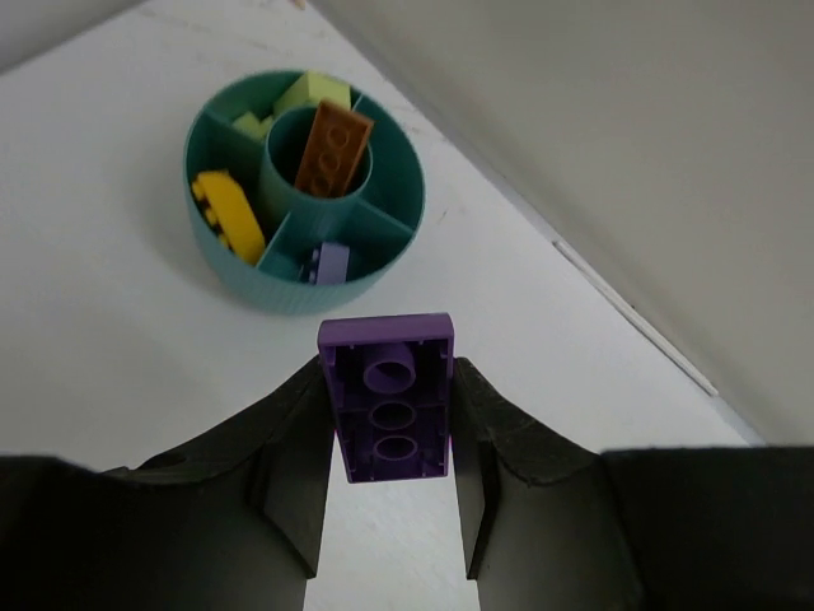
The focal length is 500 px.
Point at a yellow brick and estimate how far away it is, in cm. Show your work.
Location: (229, 210)
Opposite edges: (211, 226), (251, 206)
Apparent size = √((251 - 211)² + (226 - 206)²) = 45 px
Real size ≈ 2.6 cm
Depth = focal length · real size / apparent size = 500 · 2.6 / 45 = 28.9 cm
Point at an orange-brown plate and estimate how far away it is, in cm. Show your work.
Location: (336, 149)
Opposite edges: (307, 143), (360, 161)
Apparent size = √((360 - 307)² + (161 - 143)²) = 56 px
Real size ≈ 3.4 cm
Depth = focal length · real size / apparent size = 500 · 3.4 / 56 = 30.4 cm
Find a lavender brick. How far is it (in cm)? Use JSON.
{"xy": [331, 261], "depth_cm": 33.1}
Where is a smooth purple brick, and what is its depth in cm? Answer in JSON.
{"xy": [388, 439], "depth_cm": 15.2}
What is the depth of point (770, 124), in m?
0.328
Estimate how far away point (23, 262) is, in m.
0.323
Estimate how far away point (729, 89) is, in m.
0.329
